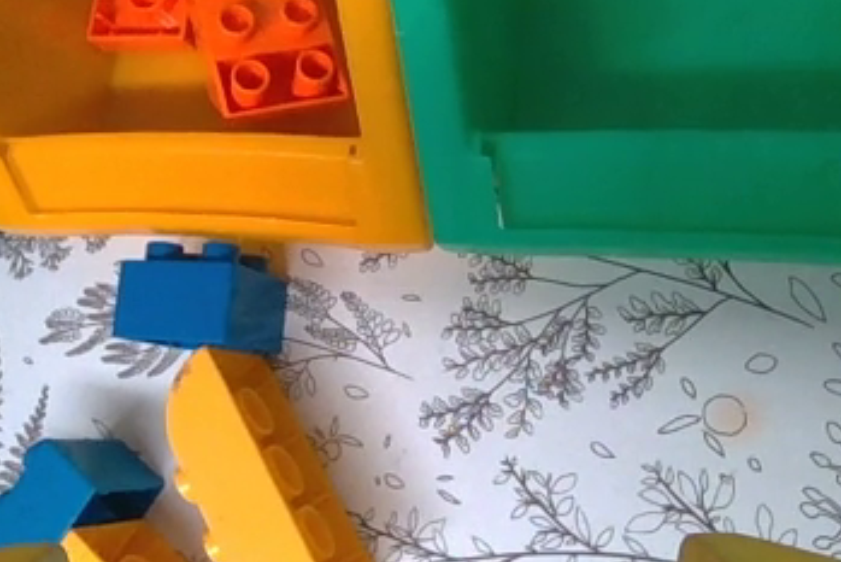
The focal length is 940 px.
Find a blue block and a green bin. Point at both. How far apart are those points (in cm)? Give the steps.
Blue block: at (198, 297), depth ≈ 22.1 cm
Green bin: at (721, 189), depth ≈ 17.7 cm
Offset in the image plane ≈ 10.9 cm
Depth offset = 22.1 - 17.7 = 4.4 cm
Distance = sqrt(offset in the image plane^2 + depth offset^2) = sqrt(10.9^2 + 4.4^2) = 11.8 cm
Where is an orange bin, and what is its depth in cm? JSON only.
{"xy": [189, 189], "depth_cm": 22.0}
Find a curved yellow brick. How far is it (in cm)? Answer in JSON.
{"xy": [266, 476], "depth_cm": 20.6}
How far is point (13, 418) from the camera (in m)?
0.270
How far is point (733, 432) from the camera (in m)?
0.205
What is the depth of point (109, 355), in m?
0.263
